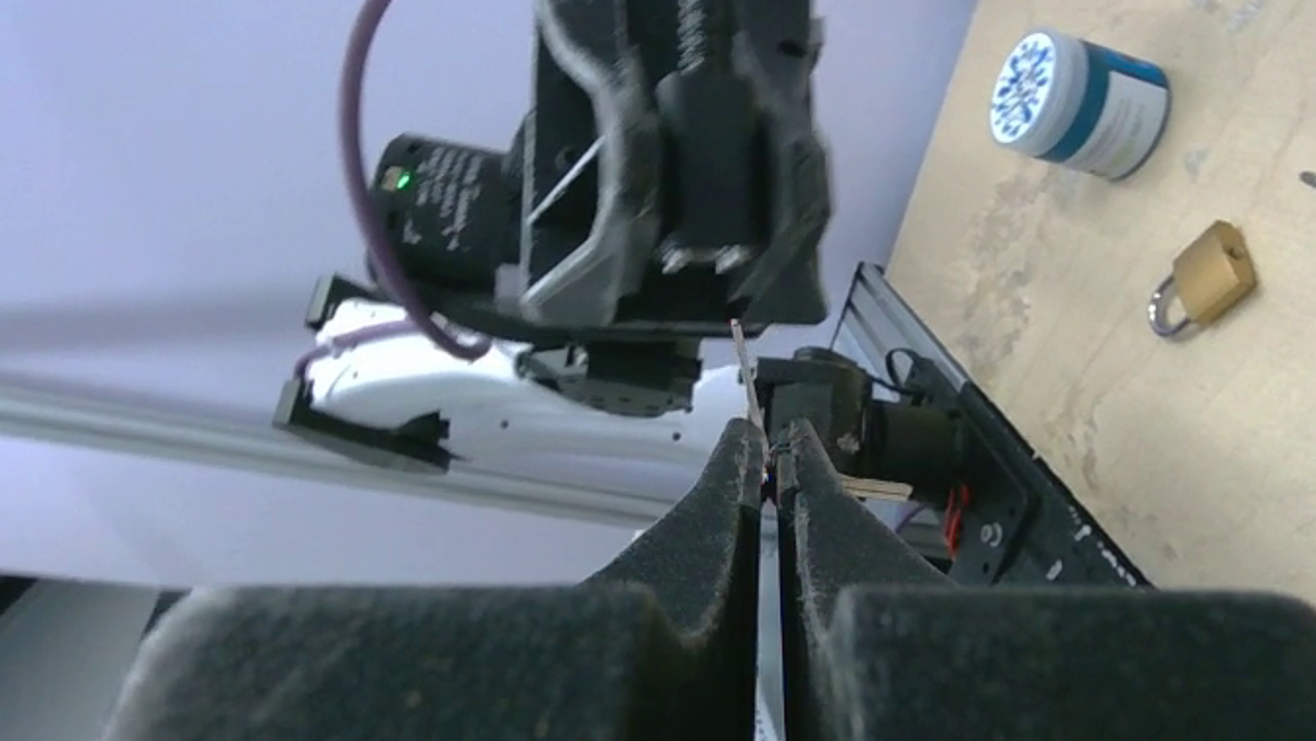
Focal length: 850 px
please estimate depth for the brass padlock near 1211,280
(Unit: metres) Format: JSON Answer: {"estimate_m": 0.372}
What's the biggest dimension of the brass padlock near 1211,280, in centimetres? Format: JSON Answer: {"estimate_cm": 6.0}
